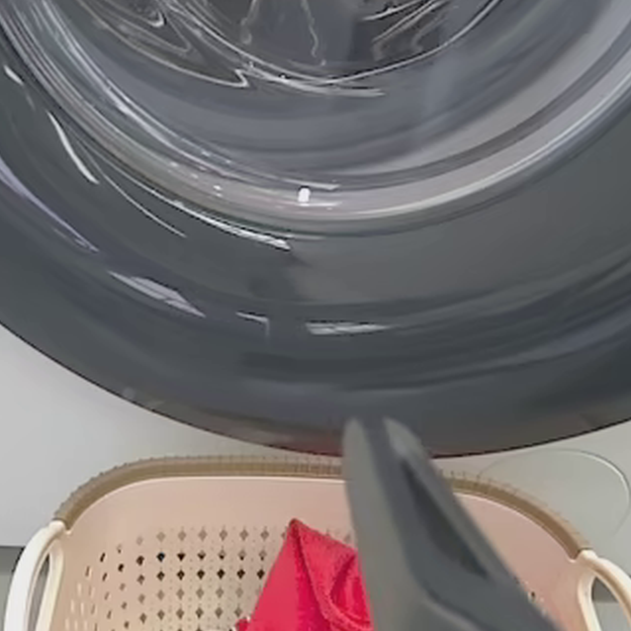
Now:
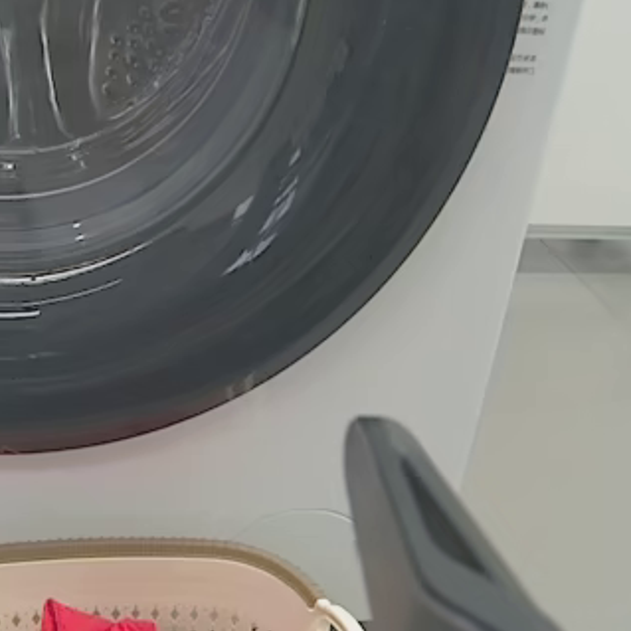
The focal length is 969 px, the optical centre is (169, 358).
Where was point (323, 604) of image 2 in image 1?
[588, 555]
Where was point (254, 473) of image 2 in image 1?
hidden
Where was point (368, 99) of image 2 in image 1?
out of view
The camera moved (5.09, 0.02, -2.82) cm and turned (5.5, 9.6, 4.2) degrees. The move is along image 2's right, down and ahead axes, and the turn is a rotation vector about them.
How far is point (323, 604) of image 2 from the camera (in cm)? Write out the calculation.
Same point in image 1: (588, 555)
Lens distortion: small
Without the rotation = (588, 555) rotated by (-5.5, -9.6, -4.2) degrees = (430, 615)
Parallax in x = 430 - 323 = 107 px
Pixels from centre = 430 - 169 = 261 px
Depth = (focal length * move right - pixels from centre * move ahead) / parallax = (969 * 5.09 - 261 * (-2.82)) / 107 = (4932.21 - (-736.02)) / 107 = 5668.23 / 107 = 53.0 cm
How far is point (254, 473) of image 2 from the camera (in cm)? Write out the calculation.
Same point in image 1: hidden, so can't triangulate
Depth by eye: about 60.2 cm
